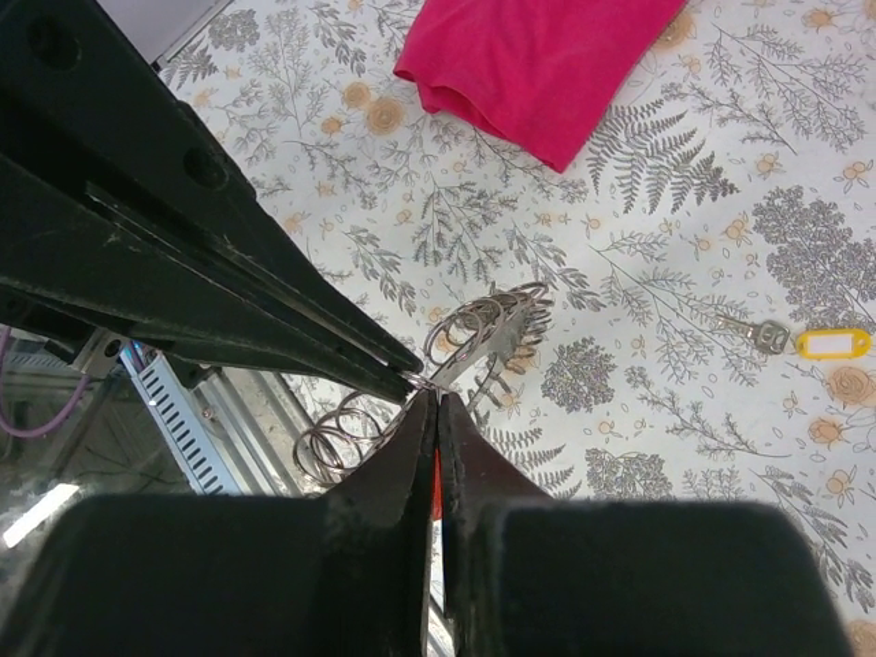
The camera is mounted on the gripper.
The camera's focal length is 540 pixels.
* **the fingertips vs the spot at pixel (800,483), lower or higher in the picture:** higher
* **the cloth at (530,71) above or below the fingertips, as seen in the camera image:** above
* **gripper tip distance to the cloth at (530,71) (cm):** 40.4
